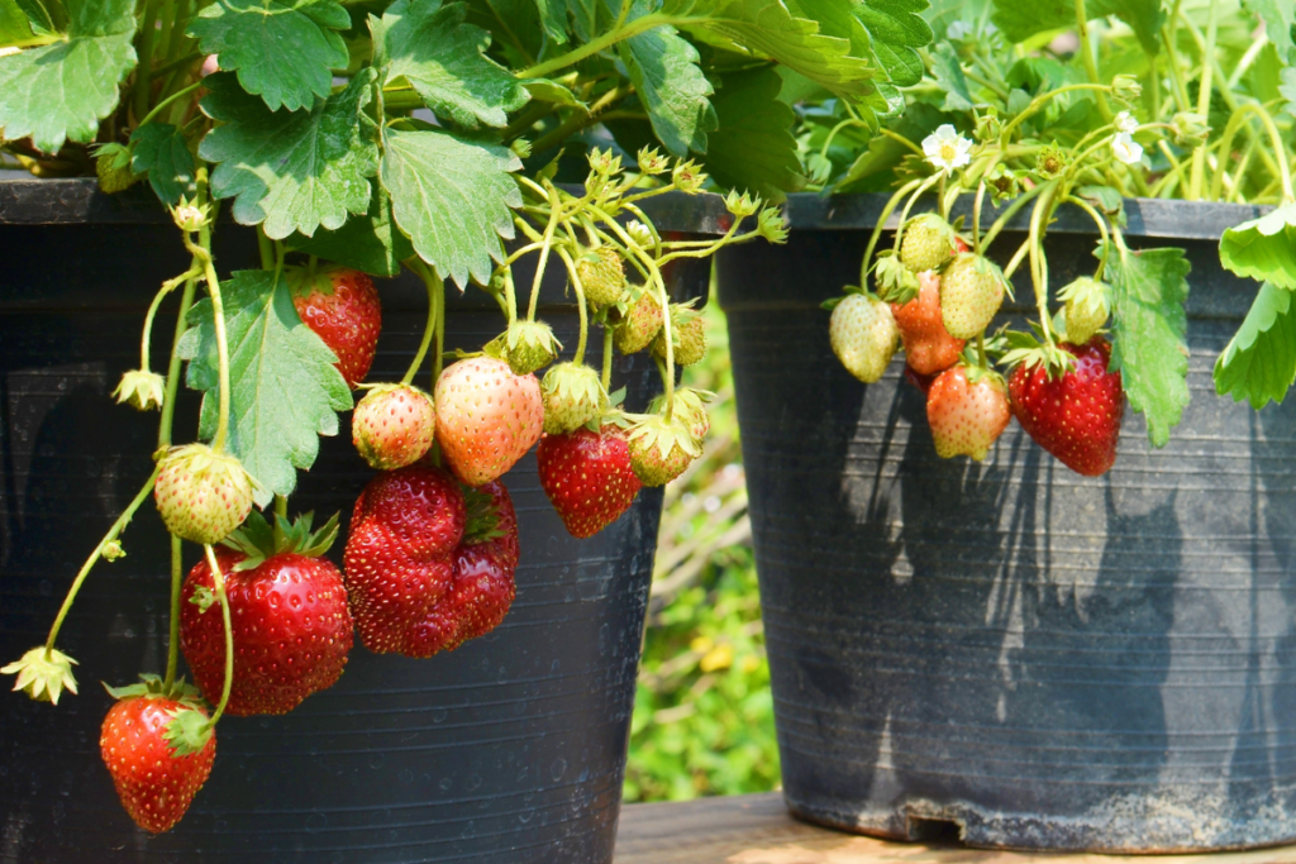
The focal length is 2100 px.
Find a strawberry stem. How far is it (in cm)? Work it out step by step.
Location: (98, 554)
Endpoints: (46, 652), (160, 464)
Apparent span = sqrt((160 - 46)**2 + (652 - 464)**2) = 220 px
Actual span ~ 4.7 cm
Depth = focal length * actual span / apparent span = 2100 * 4.7 / 220 = 44.9 cm
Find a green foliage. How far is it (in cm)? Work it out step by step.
Location: (266, 378)
Endpoints: (237, 272), (291, 490)
Apparent span = sqrt((291 - 237)**2 + (490 - 272)**2) = 225 px
Actual span ~ 5.0 cm
Depth = focal length * actual span / apparent span = 2100 * 5.0 / 225 = 46.7 cm
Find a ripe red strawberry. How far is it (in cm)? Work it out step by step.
Location: (268, 617)
Endpoints: (239, 714), (303, 518)
Apparent span = sqrt((303 - 239)**2 + (714 - 518)**2) = 206 px
Actual span ~ 4.6 cm
Depth = focal length * actual span / apparent span = 2100 * 4.6 / 206 = 46.9 cm
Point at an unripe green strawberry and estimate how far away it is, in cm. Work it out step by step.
Location: (203, 493)
Endpoints: (167, 453), (233, 529)
Apparent span = sqrt((233 - 167)**2 + (529 - 453)**2) = 101 px
Actual span ~ 2.1 cm
Depth = focal length * actual span / apparent span = 2100 * 2.1 / 101 = 43.7 cm
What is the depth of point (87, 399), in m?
0.52
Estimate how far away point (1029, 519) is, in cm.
65.7
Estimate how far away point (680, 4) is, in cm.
51.5
